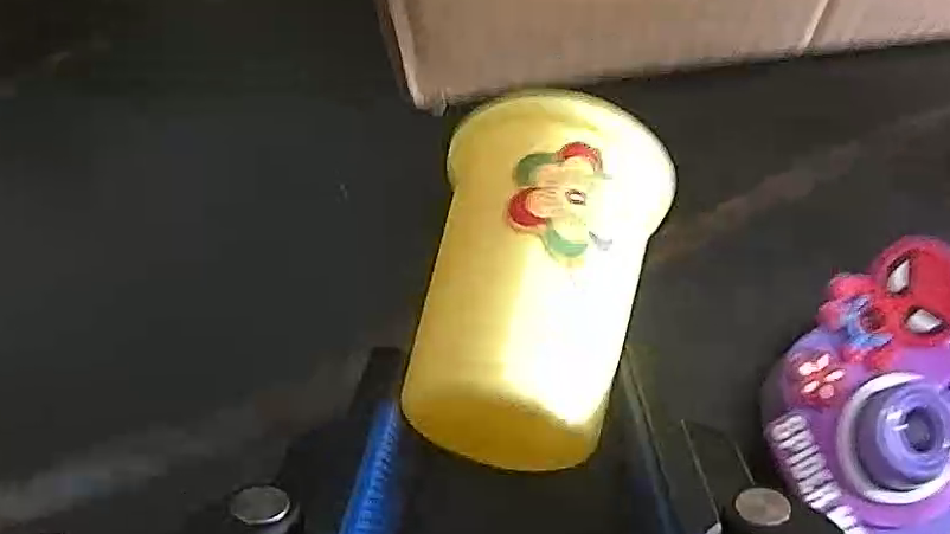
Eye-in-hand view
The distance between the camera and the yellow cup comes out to 4.7 inches.
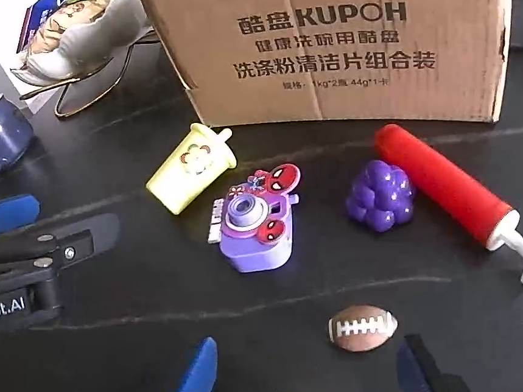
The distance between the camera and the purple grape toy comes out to 7.6 inches.
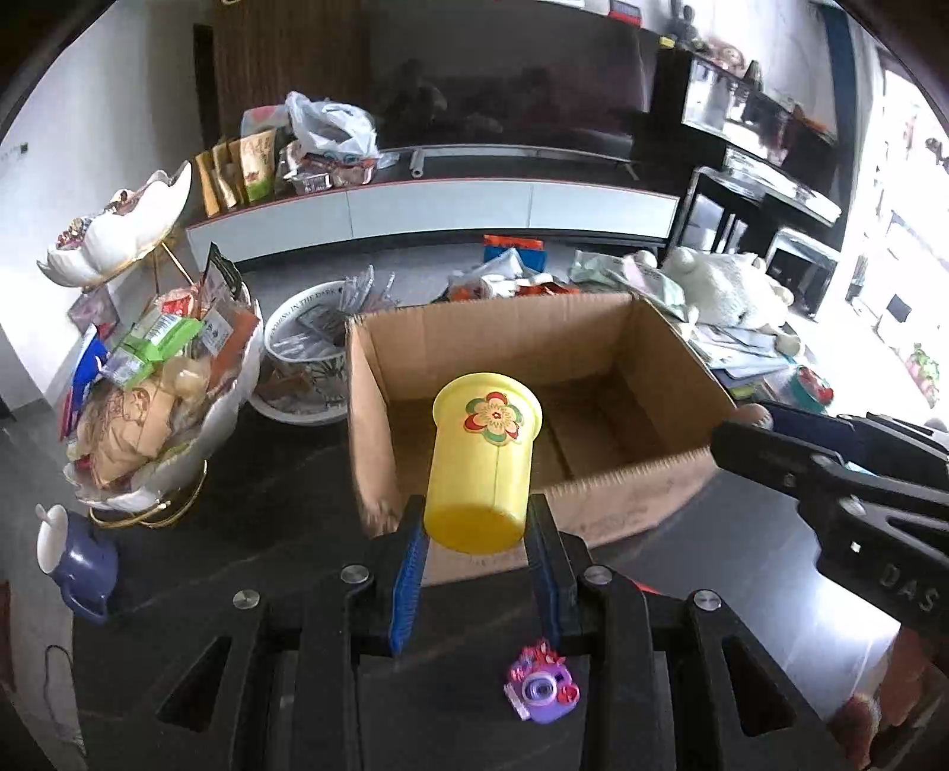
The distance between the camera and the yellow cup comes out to 4.7 inches.
